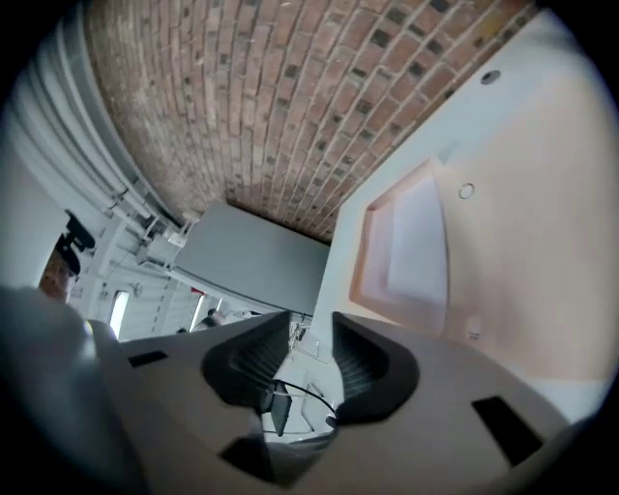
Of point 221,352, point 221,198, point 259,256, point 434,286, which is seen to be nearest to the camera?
point 221,352

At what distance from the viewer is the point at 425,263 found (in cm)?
20.3

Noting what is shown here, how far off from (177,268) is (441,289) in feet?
3.504

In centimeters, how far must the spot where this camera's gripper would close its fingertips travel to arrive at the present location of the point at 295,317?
79.6

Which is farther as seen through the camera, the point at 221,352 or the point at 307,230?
the point at 307,230

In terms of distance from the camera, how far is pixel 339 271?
0.496m

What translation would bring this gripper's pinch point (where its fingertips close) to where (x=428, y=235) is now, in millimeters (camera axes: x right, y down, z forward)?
(209, -68, 106)

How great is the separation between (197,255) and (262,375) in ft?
2.972

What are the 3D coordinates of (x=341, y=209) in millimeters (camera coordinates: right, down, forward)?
(154, -173, 709)

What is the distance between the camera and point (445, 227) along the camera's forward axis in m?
0.184

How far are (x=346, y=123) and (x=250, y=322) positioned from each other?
54.5 centimetres

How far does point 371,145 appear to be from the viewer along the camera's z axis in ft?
1.383

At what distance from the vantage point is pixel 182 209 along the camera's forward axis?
1.362 metres

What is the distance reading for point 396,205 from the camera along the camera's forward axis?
0.322m

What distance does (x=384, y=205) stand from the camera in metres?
0.350

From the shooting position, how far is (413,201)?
0.271 m

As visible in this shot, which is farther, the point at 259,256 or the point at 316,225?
the point at 316,225

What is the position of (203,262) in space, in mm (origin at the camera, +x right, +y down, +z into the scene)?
(-611, 105, 728)

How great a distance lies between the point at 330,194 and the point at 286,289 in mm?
584

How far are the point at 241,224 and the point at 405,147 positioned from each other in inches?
36.21

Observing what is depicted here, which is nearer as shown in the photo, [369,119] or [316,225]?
[369,119]

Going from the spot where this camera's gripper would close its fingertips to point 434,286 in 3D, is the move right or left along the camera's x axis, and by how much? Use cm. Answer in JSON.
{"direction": "right", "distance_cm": 18.7}

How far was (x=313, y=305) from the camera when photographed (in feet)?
2.839

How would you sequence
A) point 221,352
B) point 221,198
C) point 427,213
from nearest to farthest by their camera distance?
point 221,352, point 427,213, point 221,198

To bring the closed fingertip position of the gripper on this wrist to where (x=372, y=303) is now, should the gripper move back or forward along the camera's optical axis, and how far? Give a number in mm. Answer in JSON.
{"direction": "forward", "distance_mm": 177}

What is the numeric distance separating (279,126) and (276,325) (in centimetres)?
59.8

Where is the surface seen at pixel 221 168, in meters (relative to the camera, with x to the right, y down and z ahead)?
(-0.492, -0.419, 0.691)
